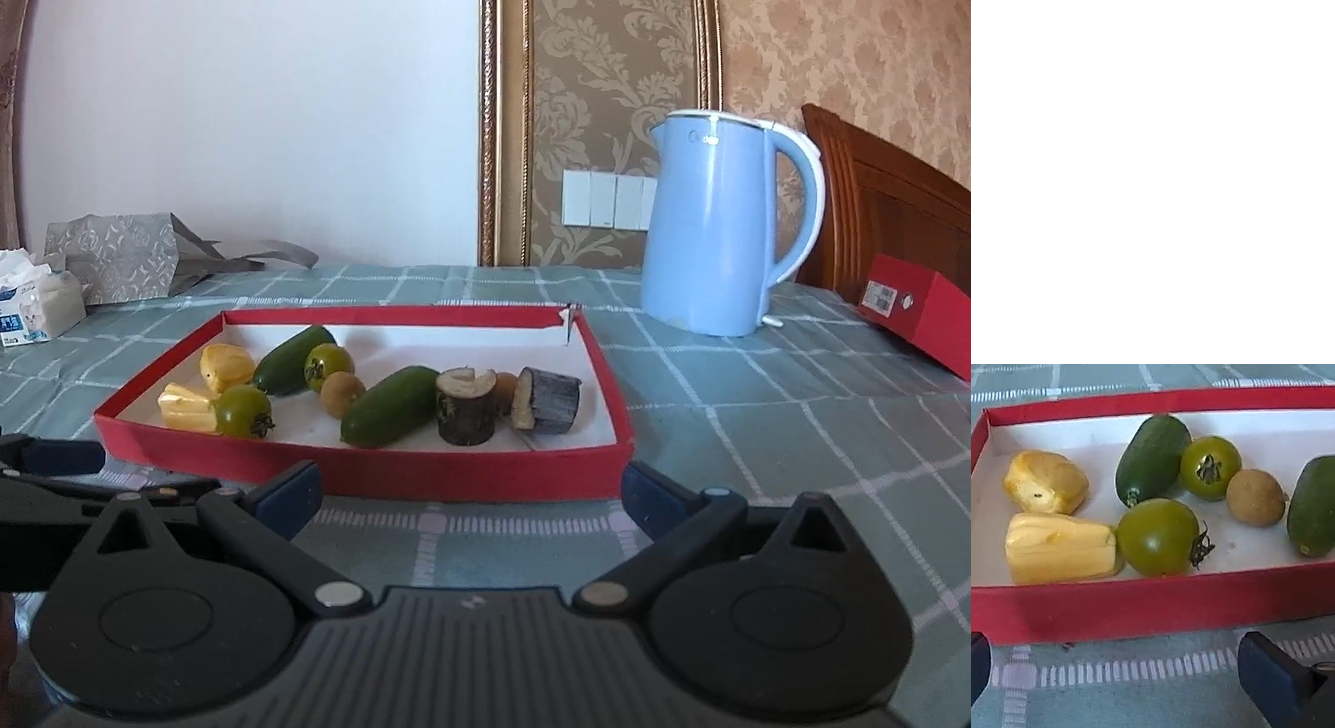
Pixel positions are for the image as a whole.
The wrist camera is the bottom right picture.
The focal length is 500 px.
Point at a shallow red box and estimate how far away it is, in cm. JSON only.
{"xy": [1187, 601], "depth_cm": 18.1}
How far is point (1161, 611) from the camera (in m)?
0.183
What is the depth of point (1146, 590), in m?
0.176
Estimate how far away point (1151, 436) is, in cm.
27.4
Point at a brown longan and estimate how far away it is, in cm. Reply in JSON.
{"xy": [1256, 496], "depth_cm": 24.0}
